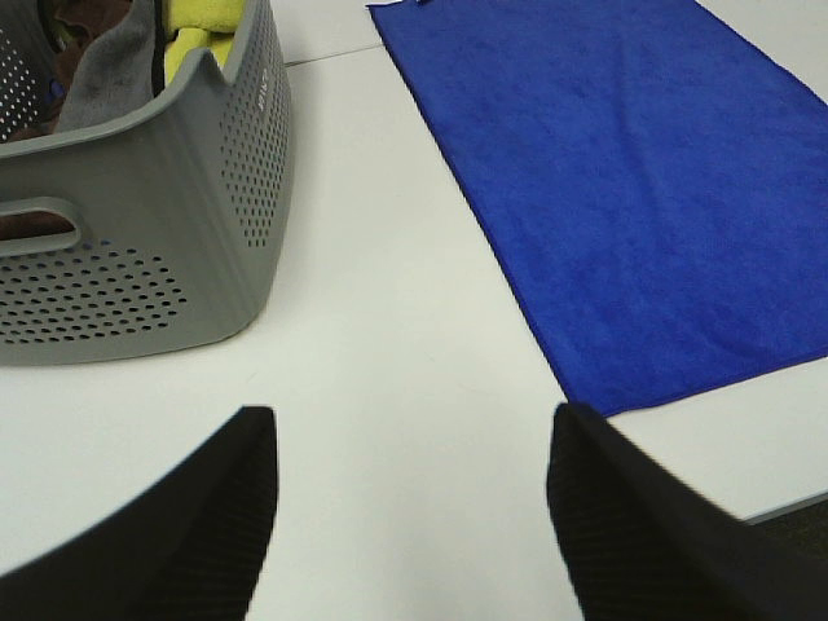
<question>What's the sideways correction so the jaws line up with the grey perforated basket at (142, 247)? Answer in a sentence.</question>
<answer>The side-to-side move that centers the gripper on the grey perforated basket at (142, 247) is 0.149 meters to the left.</answer>
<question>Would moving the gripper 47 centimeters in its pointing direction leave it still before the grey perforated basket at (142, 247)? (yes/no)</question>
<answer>No</answer>
